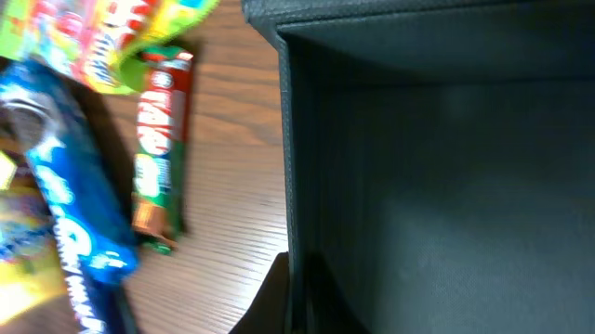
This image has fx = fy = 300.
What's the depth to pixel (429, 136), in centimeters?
15.3 centimeters
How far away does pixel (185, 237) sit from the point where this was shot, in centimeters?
21.5 centimeters
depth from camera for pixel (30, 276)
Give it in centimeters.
21.5 centimeters
